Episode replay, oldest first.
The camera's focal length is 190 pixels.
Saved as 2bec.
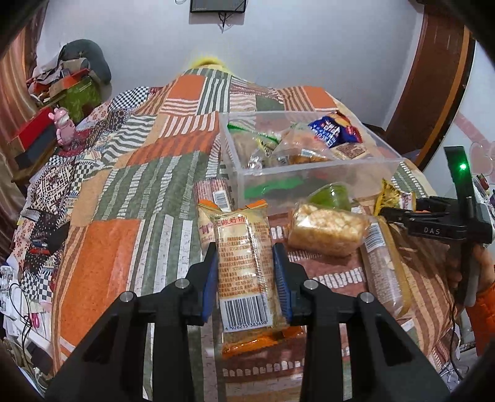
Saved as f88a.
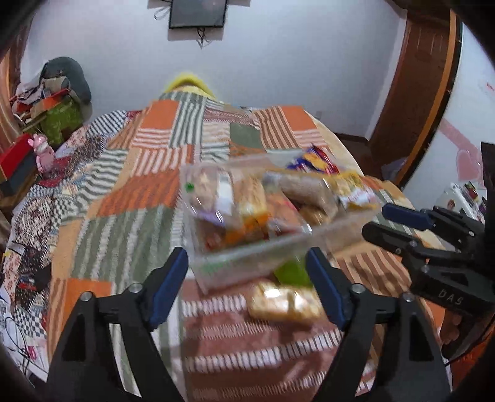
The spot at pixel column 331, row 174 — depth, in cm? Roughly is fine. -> 25cm
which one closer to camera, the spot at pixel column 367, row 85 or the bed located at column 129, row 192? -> The bed located at column 129, row 192
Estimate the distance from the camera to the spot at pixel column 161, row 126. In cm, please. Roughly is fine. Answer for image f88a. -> 55cm
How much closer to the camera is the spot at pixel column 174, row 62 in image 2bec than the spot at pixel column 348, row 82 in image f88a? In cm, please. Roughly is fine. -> 34cm
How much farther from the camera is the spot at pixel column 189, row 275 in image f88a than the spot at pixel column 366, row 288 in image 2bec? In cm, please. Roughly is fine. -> 7cm
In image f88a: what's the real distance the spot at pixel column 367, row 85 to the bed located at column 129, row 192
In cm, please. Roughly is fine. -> 231cm
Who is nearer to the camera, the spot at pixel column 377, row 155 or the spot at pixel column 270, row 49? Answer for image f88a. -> The spot at pixel column 270, row 49
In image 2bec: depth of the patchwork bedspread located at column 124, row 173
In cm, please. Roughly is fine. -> 28cm
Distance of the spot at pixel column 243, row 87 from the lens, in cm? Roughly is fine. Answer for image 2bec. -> 68cm
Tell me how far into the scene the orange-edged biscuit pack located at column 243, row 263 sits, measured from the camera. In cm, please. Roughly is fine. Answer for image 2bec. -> 10cm
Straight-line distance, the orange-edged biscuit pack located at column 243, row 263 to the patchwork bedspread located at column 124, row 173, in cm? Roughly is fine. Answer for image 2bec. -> 29cm
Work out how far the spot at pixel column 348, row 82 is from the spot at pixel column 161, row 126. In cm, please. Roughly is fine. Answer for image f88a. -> 186cm
